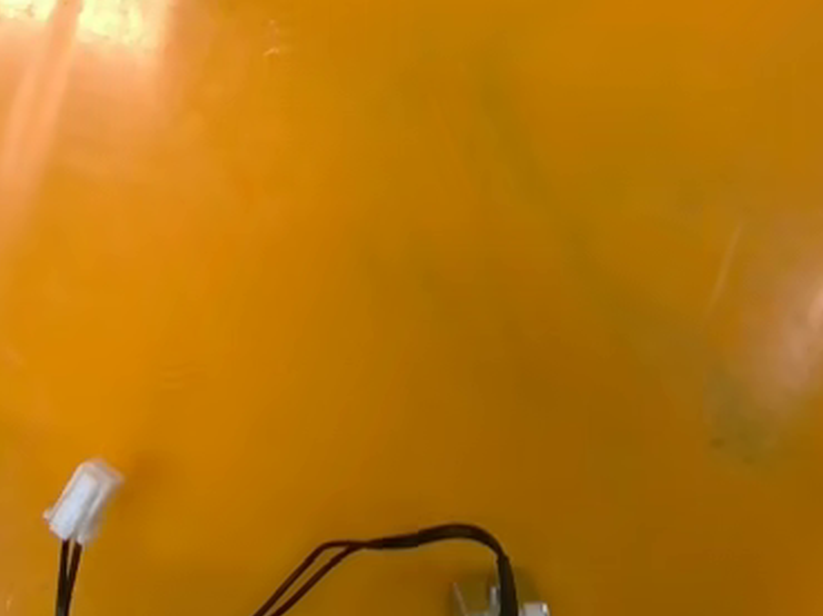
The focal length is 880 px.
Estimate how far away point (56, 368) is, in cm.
10.8
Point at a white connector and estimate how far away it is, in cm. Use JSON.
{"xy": [81, 512], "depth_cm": 11.0}
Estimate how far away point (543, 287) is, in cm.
11.1
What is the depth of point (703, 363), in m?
0.115
